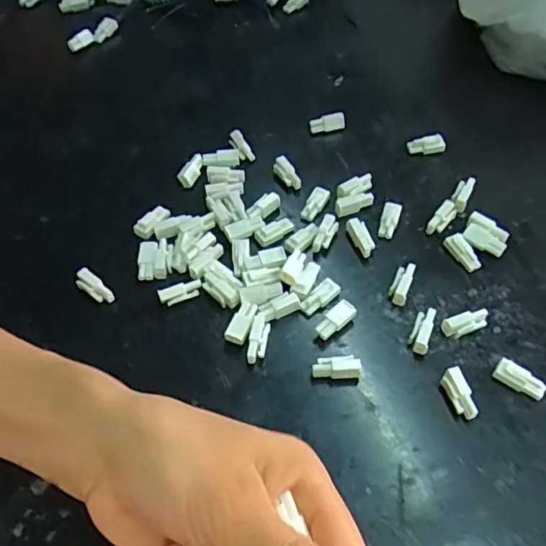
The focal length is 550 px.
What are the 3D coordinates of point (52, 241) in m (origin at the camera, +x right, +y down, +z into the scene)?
(-0.142, -0.020, 0.356)

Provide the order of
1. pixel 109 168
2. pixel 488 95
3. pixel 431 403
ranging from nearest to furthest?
1. pixel 431 403
2. pixel 109 168
3. pixel 488 95

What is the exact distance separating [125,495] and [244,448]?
45 mm

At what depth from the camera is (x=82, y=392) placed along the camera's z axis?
0.713 feet

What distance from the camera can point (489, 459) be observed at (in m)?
0.266

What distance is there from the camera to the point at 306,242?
0.339 metres

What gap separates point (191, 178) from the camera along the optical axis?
14.79 inches

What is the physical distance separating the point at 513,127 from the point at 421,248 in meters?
0.153

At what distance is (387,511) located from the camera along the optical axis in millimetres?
251

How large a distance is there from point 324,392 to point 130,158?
0.219 meters

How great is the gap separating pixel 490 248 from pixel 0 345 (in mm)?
275

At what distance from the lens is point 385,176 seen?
0.384 metres

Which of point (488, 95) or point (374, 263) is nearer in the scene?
point (374, 263)

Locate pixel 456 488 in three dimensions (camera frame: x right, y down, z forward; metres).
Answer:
(0.086, 0.101, 0.258)

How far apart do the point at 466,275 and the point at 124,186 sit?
9.10 inches

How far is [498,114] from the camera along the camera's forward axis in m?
0.431

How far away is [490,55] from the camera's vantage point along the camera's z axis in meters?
0.462

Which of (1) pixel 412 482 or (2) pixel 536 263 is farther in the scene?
(2) pixel 536 263

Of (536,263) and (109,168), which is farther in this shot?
(109,168)

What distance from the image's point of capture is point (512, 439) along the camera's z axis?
27.1 cm

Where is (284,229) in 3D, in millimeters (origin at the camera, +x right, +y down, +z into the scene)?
(7, -27, 347)

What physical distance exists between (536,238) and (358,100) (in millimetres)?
174

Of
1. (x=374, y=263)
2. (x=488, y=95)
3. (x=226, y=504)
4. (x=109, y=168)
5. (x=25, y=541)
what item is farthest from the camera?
(x=488, y=95)
